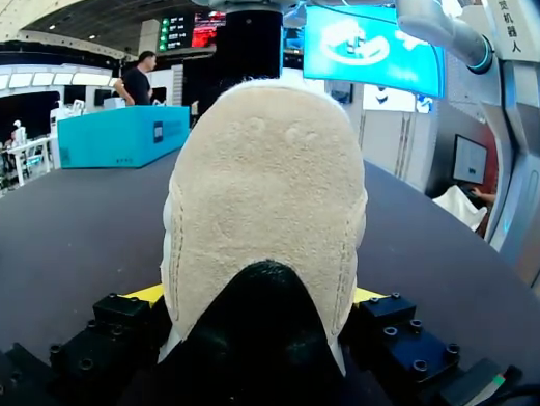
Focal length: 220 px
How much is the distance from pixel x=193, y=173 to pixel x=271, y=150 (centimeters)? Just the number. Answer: 3
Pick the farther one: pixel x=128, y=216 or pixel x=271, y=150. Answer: pixel x=128, y=216
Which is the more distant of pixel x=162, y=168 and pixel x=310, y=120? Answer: pixel x=162, y=168
